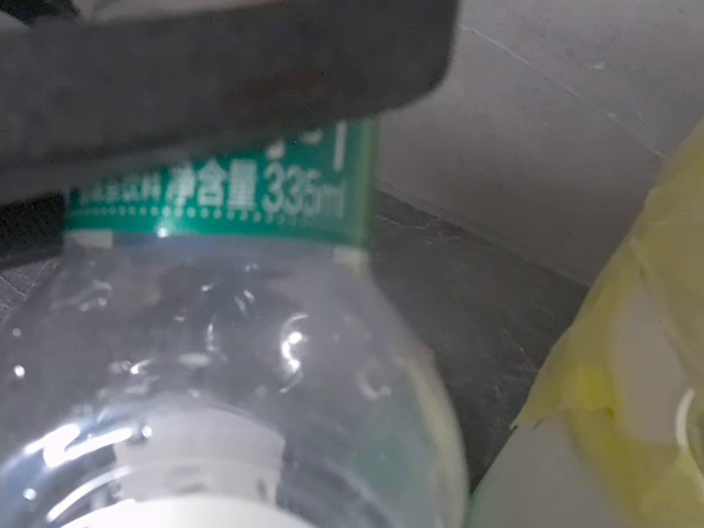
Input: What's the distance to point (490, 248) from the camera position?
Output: 58.7 centimetres.
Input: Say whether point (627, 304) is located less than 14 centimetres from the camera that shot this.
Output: Nope.
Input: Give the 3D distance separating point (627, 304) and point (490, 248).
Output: 35.3 centimetres.
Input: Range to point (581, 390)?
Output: 23.4 centimetres.
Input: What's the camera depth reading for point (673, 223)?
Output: 21.6 centimetres.
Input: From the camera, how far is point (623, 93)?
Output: 51.7 centimetres.
